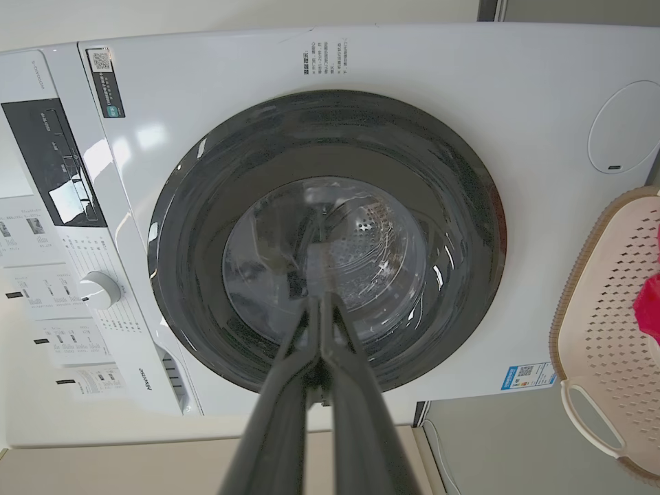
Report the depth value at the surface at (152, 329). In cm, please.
54.4
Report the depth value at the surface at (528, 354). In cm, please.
63.2
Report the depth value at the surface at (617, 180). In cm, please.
48.6
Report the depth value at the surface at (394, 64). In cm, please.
39.1
